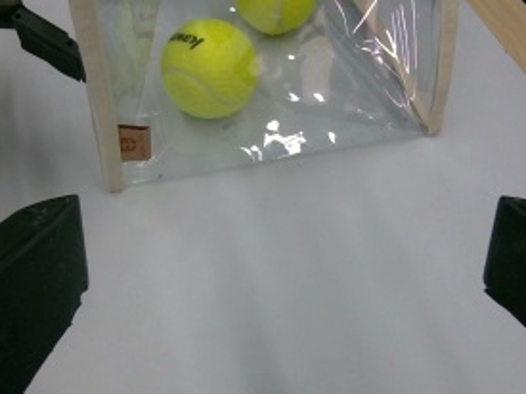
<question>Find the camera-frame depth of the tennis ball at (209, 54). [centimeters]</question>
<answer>The depth is 25.6 cm.</answer>
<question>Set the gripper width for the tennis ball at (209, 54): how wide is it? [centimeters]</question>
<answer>Roughly 6.1 cm.</answer>
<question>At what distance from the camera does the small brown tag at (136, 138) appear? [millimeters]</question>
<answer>That's 238 mm.</answer>
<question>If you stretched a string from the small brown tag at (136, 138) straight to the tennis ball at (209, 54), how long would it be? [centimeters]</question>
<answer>About 6.9 cm.</answer>
